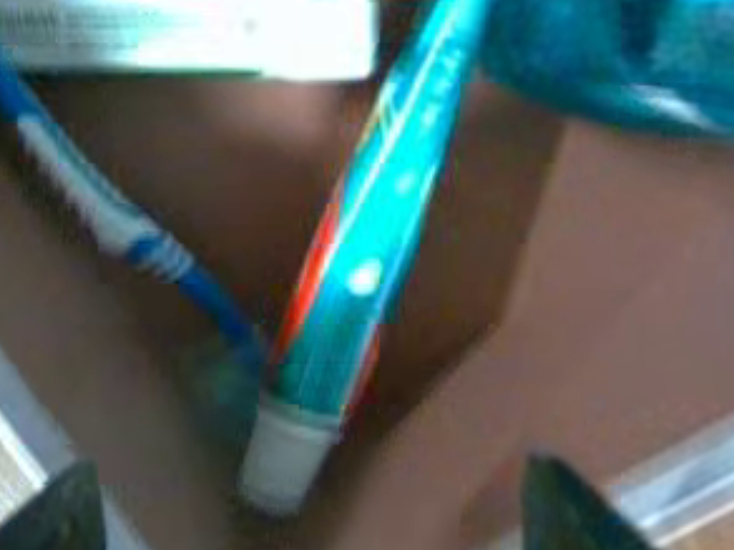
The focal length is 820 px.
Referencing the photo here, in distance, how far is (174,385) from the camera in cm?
20.4

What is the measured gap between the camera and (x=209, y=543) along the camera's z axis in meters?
0.169

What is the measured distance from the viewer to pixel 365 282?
0.186 metres

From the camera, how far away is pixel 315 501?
19.9 cm

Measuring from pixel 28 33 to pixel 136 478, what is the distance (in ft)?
0.313

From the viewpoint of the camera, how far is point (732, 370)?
16.7 cm

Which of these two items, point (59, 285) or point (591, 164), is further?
point (591, 164)

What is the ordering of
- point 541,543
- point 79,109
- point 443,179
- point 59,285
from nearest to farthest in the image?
point 541,543
point 59,285
point 79,109
point 443,179

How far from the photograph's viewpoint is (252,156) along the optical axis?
0.203m

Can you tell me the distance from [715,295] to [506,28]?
0.078m

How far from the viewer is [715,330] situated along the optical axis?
0.600 ft

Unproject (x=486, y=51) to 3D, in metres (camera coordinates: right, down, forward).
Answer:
(0.028, -0.053, 0.193)

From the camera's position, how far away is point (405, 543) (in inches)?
6.62

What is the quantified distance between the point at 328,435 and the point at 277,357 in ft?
0.071

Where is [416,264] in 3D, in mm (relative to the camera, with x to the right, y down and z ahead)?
(12, -3, 219)

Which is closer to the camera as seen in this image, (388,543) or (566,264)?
(388,543)

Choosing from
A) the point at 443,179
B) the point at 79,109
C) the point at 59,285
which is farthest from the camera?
the point at 443,179

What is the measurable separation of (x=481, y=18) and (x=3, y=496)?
0.583 feet

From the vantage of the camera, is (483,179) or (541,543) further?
(483,179)

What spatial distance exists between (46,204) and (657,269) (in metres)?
0.154

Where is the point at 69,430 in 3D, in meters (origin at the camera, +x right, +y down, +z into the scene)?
(-0.050, 0.026, 0.134)

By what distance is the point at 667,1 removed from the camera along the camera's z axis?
0.399 ft

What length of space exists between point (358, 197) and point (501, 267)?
0.057 m
